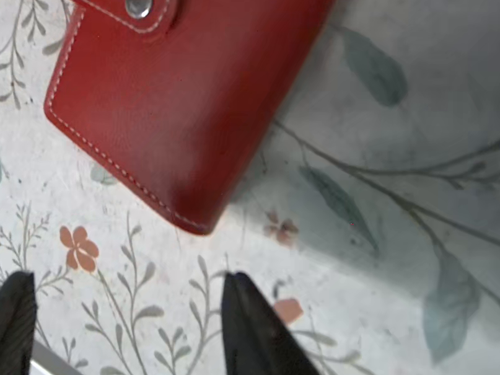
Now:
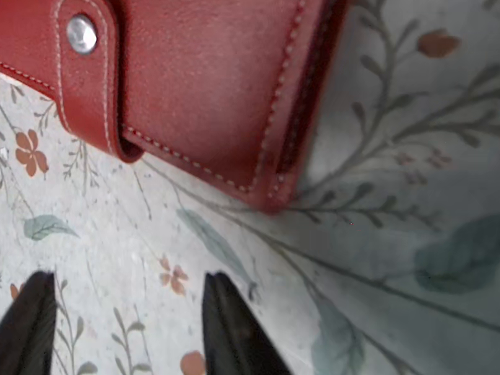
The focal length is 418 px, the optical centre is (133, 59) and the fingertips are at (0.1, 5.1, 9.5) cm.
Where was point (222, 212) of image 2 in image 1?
[353, 173]
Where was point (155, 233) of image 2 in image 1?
[267, 188]
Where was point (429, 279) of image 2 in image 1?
out of view
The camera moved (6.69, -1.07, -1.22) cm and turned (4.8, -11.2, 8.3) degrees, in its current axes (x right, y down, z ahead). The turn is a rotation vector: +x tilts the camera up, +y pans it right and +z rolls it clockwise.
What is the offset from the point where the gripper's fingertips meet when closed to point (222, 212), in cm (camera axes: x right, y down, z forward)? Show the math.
Same point in image 1: (353, 173)
Lens distortion: small
Corrected for the turn = (353, 173) rotated by (-4.8, 11.2, -8.3) degrees = (499, 186)
Shift in x = 499 - 222 = 277 px
Pixels from centre = 499 - 133 = 366 px
Depth = (focal length · move right - pixels from centre · move ahead) / shift = (418 · 6.69 - 366 · (-1.22)) / 277 = (2796.42 - (-446.52)) / 277 = 3242.94 / 277 = 11.7 cm
Right of the camera ≈ 2.5 cm
Down from the camera ≈ 4.0 cm
Offset = (right, down, depth) - fingertips = (2.5, 4.0, 11.7) - (0.1, 5.1, 9.5) = (2.4, -1.1, 2.2) cm
Between the fingers? no
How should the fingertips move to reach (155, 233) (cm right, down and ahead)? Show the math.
Same point in image 1: (267, 188)
Lens distortion: small
Corrected for the turn = (267, 188) rotated by (-4.8, 11.2, -8.3) degrees = (393, 212)
Shift in x = 393 - 155 = 238 px
Pixels from centre = 393 - 133 = 260 px
Depth = (focal length · move right - pixels from centre · move ahead) / shift = (418 · 6.69 - 260 · (-1.22)) / 238 = (2796.42 - (-317.2)) / 238 = 3113.62 / 238 = 13.1 cm
Right of the camera ≈ 0.7 cm
Down from the camera ≈ 5.1 cm
Offset = (right, down, depth) - fingertips = (0.7, 5.1, 13.1) - (0.1, 5.1, 9.5) = (0.6, 0.0, 3.6) cm
Between the fingers? no
